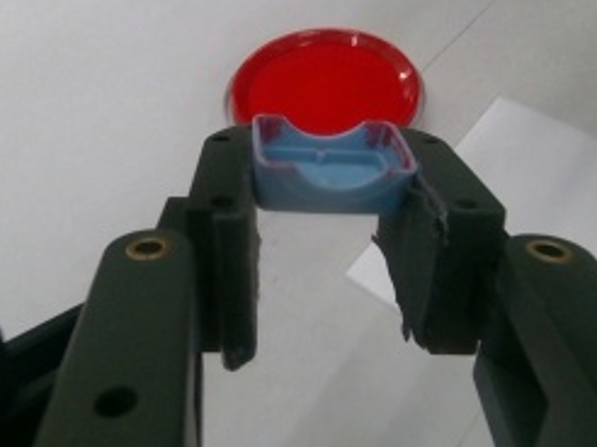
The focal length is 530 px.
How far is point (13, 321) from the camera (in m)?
0.177
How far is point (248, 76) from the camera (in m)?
0.218
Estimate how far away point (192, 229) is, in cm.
7.6
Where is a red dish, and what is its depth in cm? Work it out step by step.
Pixel: (323, 76)
Edge pixels: (231, 81), (421, 81)
Span in pixels = 421 - 231 = 190 px
True span ~ 7.6 cm
Depth = focal length * true span / span in pixels = 530 * 7.6 / 190 = 21.2 cm
